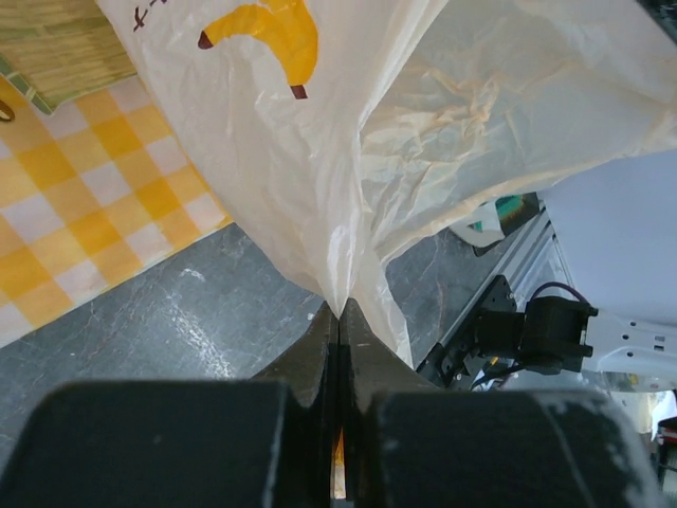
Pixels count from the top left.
what is distance of the spot at pixel (231, 113) to the camera
In centimetres, please. Answer in JSON. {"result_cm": 15.1}
Depth estimate for the spot at pixel (115, 149), please. In centimetres, please. Answer in JSON. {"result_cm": 30.1}
depth of the spot at pixel (533, 379)
In centimetres, please. Answer in JSON. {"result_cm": 68.5}
What distance is there between the spot at pixel (7, 116) and the spot at pixel (231, 113), in centimetres? Answer in JSON. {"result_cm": 21.1}
Estimate how far from the lens the spot at pixel (7, 116) is. In centimetres, please. Answer in JSON. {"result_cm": 26.3}
